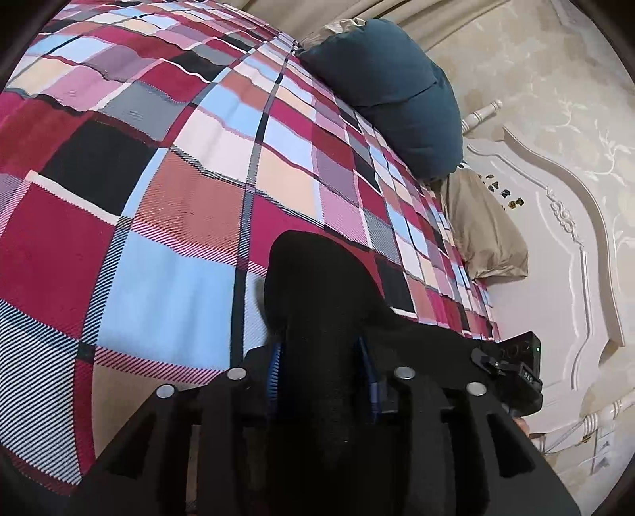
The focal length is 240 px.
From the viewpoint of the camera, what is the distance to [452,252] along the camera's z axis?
1.717 ft

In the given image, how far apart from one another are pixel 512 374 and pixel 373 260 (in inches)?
8.08

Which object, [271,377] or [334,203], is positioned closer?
[271,377]

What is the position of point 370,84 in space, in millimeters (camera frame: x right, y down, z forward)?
(115, -396, 419)

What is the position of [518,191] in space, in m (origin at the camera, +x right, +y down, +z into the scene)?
(0.799, -0.294, 0.695)

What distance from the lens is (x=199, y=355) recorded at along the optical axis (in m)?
0.087

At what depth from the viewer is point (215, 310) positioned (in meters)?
0.102

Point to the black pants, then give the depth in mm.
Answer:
[313,286], 98 mm

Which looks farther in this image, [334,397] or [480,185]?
[480,185]

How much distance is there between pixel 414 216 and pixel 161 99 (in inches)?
16.46

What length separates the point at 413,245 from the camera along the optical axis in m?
0.339

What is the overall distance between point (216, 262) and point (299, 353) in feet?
0.205

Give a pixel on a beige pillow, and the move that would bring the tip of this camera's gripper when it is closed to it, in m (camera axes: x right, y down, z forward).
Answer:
(483,234), offset (0.461, -0.120, 0.433)

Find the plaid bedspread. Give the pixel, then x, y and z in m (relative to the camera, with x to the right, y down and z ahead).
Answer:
(171,222), at (-0.072, -0.021, 0.102)

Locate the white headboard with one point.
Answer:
[572, 254]

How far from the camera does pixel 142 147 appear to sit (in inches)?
3.95

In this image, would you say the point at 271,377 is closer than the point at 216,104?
Yes

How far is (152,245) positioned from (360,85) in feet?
1.772

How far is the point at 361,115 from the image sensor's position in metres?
0.507

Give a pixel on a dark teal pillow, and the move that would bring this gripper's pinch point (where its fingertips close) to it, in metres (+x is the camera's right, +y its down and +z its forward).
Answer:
[392,91], offset (0.166, -0.422, 0.296)

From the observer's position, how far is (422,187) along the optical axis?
0.615 m

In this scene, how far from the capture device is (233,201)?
0.450ft
